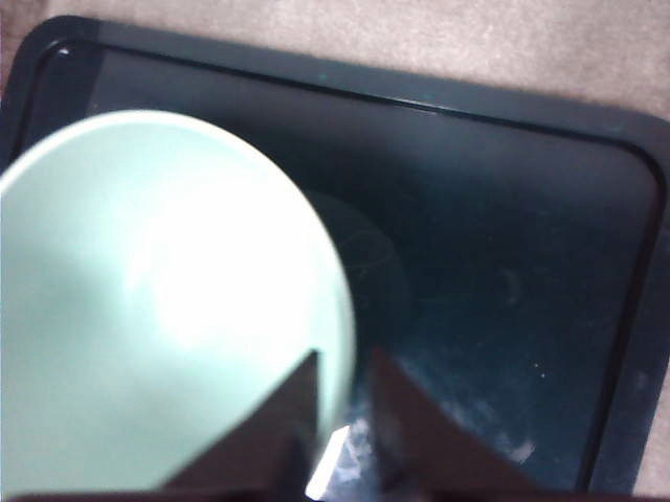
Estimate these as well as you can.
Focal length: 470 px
<question>camera to pixel [191, 28] distance pls
Use cm. No need to be exact.</question>
<answer>Approximately 19 centimeters.</answer>
<question>I'd like the distance from the camera to pixel [398, 305]. Use cm. No need to be exact.</question>
<answer>Depth: 16 centimeters.</answer>
<question>Is there a dark tray in this image?</question>
<answer>yep</answer>
<question>Where in the image do you see a bowl, and how far from the camera (in cm)?</question>
<answer>[166, 303], 17 centimeters</answer>
